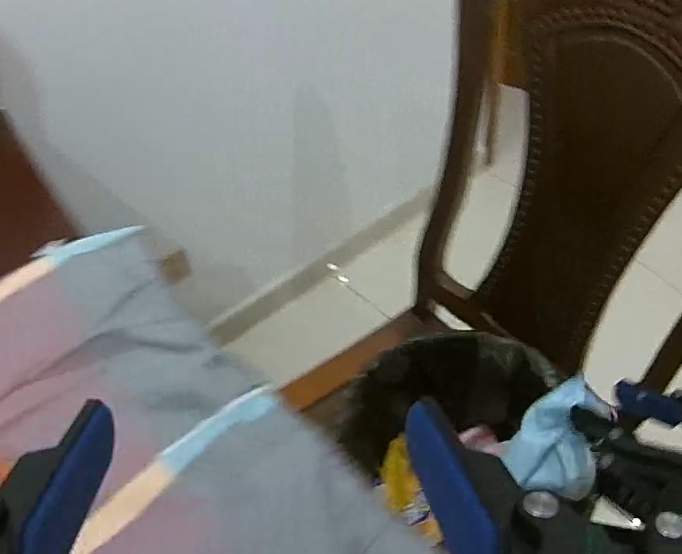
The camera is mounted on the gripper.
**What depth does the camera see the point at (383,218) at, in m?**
approximately 1.535 meters

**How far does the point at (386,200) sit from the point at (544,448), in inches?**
approximately 49.2 inches

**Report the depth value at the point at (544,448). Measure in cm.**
approximately 27.8 centimeters

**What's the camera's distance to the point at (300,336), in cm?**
approximately 134.7 centimeters

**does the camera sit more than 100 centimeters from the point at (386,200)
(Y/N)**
Y

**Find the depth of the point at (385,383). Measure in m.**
approximately 0.452 meters

